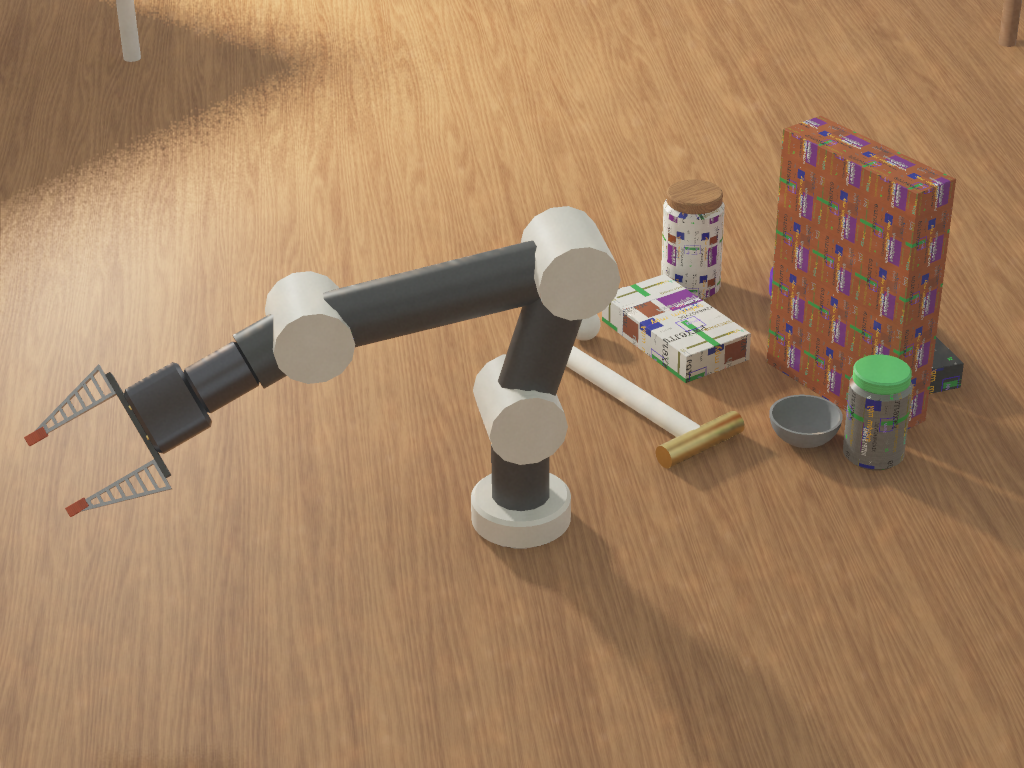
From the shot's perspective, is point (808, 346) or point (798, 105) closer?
point (808, 346)

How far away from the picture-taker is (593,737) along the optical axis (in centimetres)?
171.1

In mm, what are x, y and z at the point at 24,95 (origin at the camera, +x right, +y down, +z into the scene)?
(-762, -451, 2936)

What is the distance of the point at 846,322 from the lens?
6.897 ft

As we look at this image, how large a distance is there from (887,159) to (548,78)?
104.2 cm

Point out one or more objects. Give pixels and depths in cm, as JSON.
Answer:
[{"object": "jar", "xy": [877, 412], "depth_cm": 201.0}, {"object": "box", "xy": [856, 260], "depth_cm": 205.4}]

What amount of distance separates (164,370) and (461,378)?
0.474m

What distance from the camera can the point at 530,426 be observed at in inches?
73.76

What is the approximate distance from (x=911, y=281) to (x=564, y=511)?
44.6 cm

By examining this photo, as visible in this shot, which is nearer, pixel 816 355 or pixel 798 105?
pixel 816 355

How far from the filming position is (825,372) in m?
2.162

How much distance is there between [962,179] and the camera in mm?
2648

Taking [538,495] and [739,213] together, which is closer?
[538,495]

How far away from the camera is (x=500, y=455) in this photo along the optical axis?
6.183 ft

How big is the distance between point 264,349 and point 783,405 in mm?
620

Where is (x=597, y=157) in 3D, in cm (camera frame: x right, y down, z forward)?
(12.4, -32.8, 272.3)

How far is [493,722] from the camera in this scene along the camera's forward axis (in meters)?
1.729

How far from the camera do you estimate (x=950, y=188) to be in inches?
77.66
